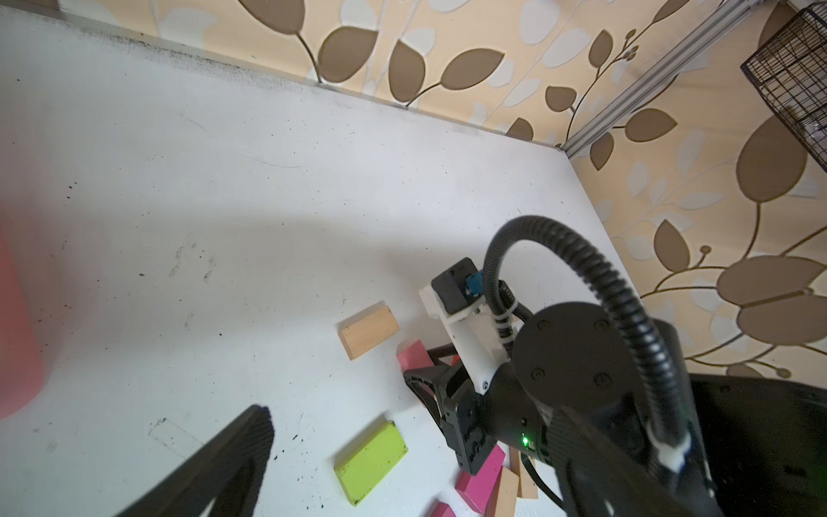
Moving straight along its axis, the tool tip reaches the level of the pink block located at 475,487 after 0.10 m.
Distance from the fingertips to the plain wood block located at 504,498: 0.28 m.
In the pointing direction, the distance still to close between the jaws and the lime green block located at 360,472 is 0.08 m.
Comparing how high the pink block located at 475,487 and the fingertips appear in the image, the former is lower.
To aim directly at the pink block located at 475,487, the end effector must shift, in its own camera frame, down.
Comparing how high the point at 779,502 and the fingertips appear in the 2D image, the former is lower.
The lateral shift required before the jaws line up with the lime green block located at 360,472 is 0.04 m to the left.
